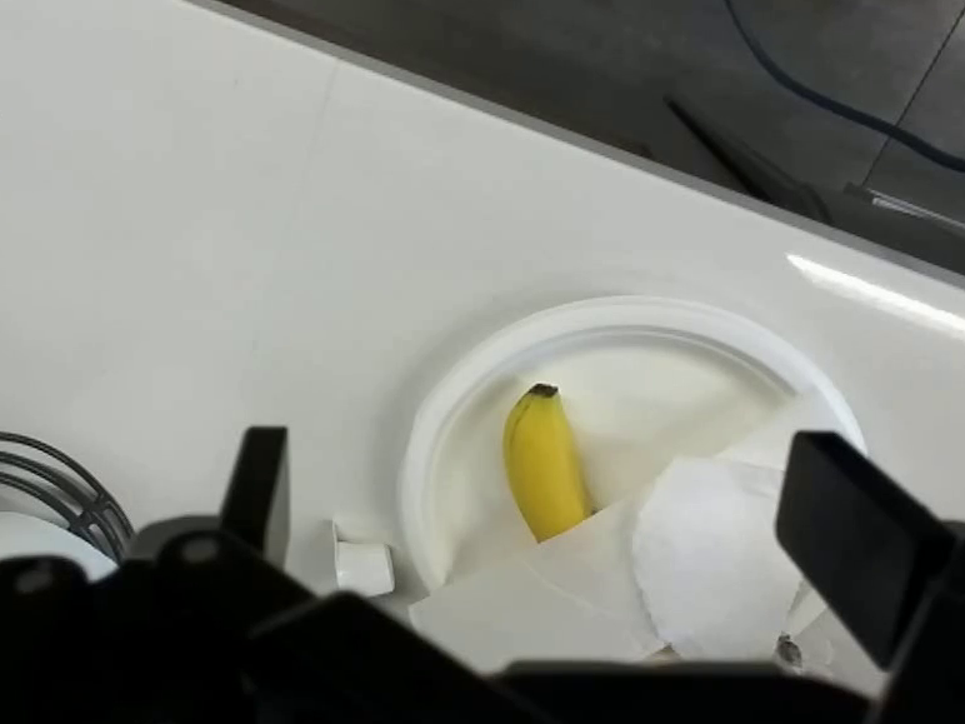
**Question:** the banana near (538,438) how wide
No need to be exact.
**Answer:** 4 centimetres.

